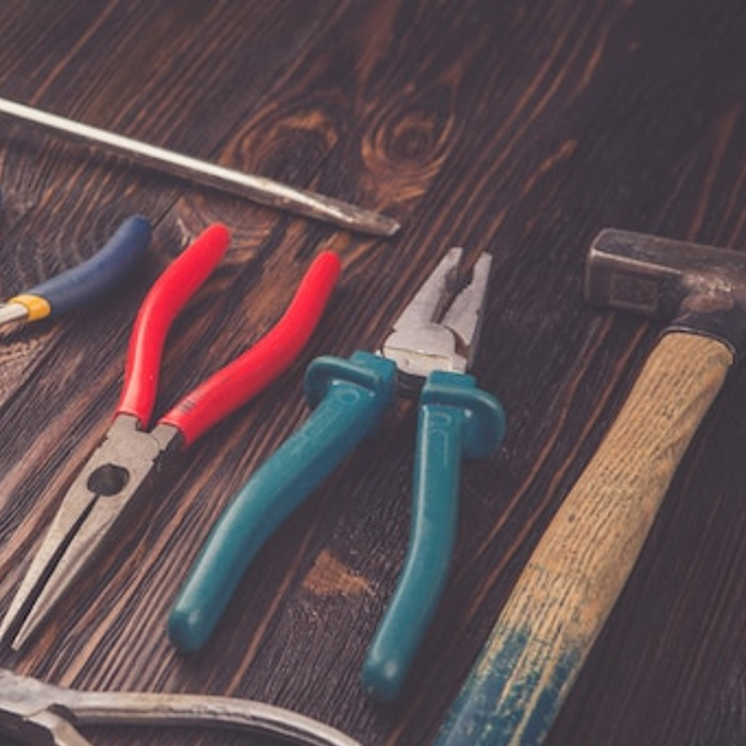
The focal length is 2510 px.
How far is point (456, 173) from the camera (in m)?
0.801
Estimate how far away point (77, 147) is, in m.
0.819
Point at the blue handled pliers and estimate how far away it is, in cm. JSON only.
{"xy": [335, 436], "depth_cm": 67.2}
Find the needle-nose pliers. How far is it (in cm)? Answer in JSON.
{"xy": [114, 707], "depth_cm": 62.6}
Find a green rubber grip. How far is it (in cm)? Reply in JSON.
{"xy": [432, 519], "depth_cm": 64.6}
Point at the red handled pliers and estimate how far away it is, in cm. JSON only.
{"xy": [169, 436], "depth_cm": 68.7}
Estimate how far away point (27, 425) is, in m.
0.718
